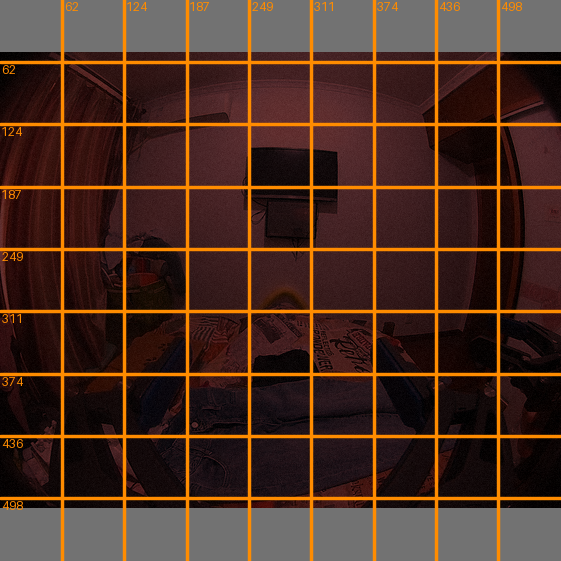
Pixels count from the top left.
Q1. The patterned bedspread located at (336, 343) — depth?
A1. About 2.8 feet.

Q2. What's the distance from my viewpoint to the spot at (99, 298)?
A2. About 4.0 feet.

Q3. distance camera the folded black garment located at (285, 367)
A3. About 2.2 feet.

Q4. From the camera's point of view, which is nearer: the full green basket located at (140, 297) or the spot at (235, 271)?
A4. The full green basket located at (140, 297).

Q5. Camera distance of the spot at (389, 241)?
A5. About 5.6 feet.

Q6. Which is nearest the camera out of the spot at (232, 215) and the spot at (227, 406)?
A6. The spot at (227, 406).

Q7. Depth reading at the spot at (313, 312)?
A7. About 6.0 feet.

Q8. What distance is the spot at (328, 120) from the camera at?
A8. About 4.9 feet.

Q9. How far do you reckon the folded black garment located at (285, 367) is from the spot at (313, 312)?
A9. About 3.9 feet.

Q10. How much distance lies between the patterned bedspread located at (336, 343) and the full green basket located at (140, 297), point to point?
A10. About 4.5 feet.

